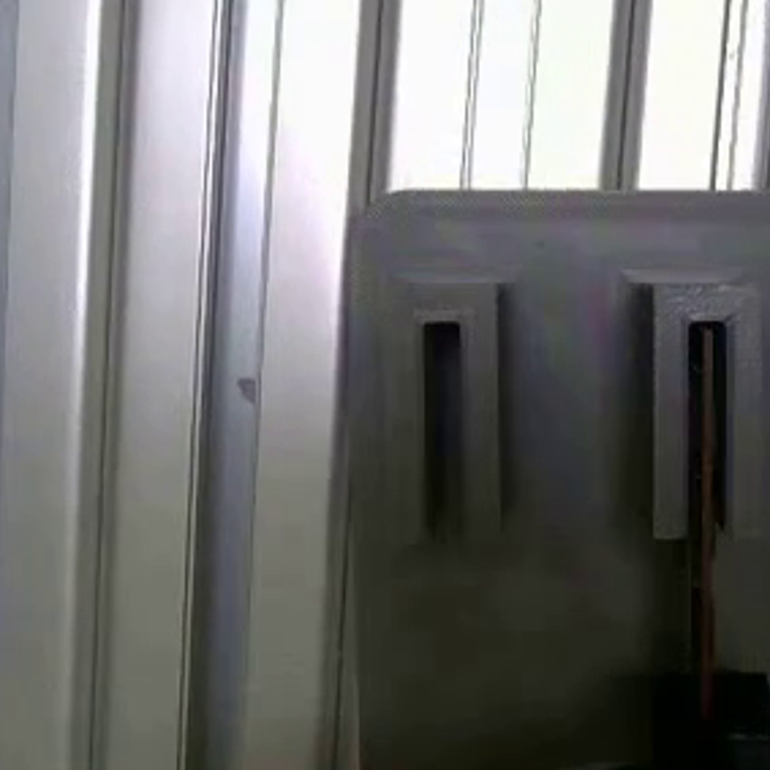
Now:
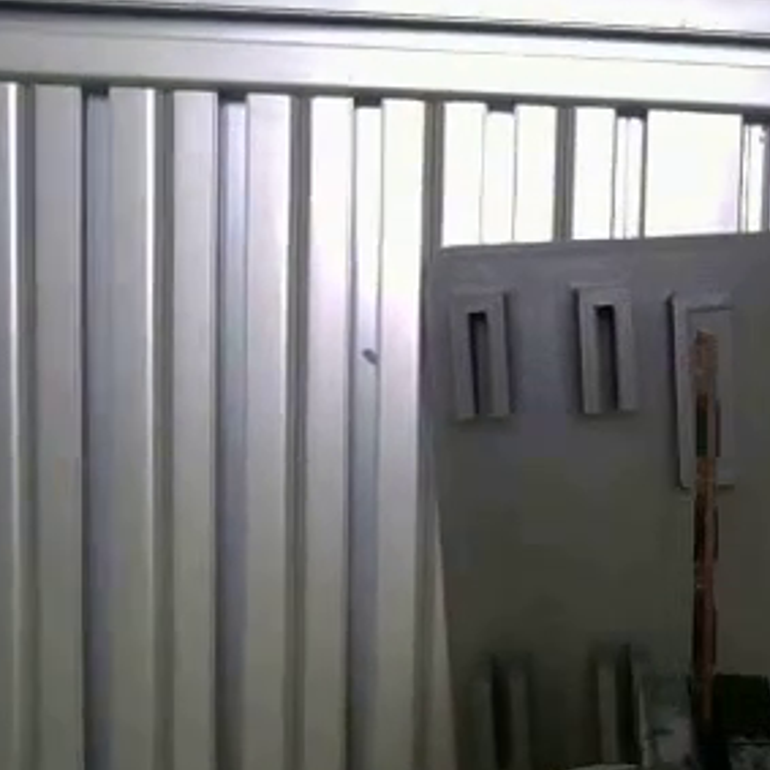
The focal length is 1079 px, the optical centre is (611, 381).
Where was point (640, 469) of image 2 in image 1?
[745, 633]
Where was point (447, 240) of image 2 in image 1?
[397, 180]
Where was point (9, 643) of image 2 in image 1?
out of view
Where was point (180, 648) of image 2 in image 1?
out of view
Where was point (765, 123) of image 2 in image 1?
out of view
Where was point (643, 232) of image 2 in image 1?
out of view
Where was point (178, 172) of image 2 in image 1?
out of view
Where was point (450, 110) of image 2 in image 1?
out of view
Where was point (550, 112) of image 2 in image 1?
out of view
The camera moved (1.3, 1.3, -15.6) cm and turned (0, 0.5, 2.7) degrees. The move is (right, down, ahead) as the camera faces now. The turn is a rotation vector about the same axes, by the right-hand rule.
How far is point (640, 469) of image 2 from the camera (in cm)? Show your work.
Same point in image 1: (745, 633)
Lens distortion: small
Corrected for the turn = (745, 633) rotated by (0, -0.5, -2.7) degrees = (747, 626)
Parallax in y = 626 - 469 = 157 px
Pixels from centre = 626 - 381 = 245 px
Depth = (focal length · move down - pixels from centre · move ahead) / parallax = (1079 · 1.3 - 245 · (-15.6)) / 157 = (1402.7 - (-3822)) / 157 = 5224.7 / 157 = 33.3 cm
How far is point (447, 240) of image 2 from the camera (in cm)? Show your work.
Same point in image 1: (397, 180)
Lens distortion: small
Corrected for the turn = (397, 180) rotated by (0, -0.5, -2.7) degrees = (378, 190)
Parallax in x = 378 - 447 = -69 px
Pixels from centre = 378 - 611 = -233 px
Depth = (focal length · move right - pixels from centre · move ahead) / parallax = (1079 · 1.3 - (-233) · (-15.6)) / (-69) = (1402.7 - 3634.8) / (-69) = -2232.1 / (-69) = 32.3 cm
